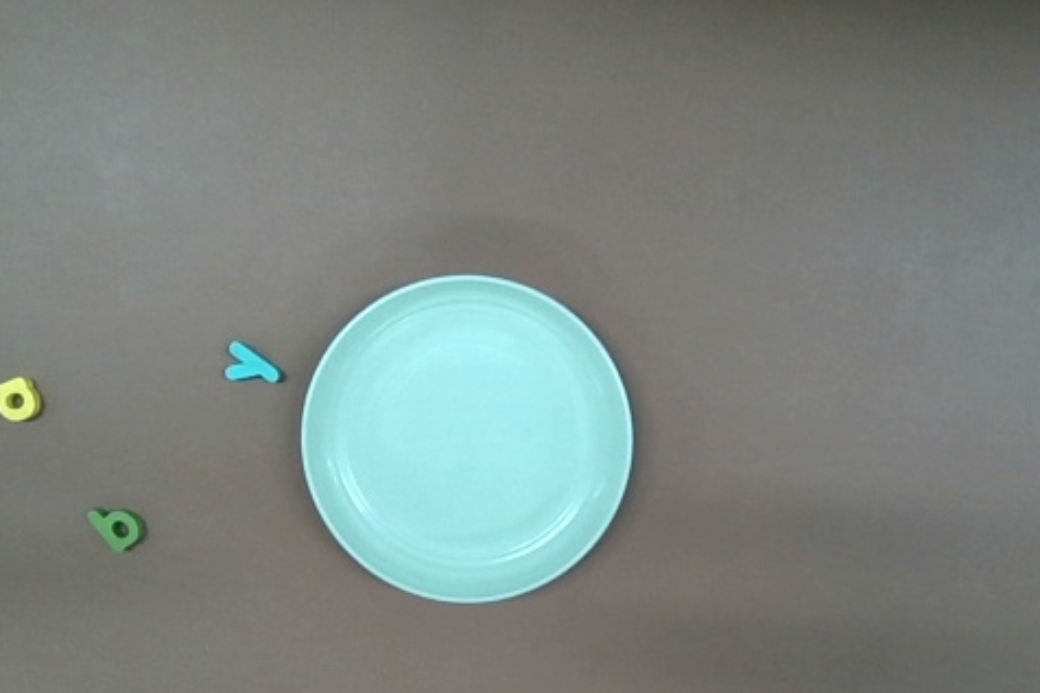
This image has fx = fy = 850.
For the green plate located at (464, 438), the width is 0.201 m.
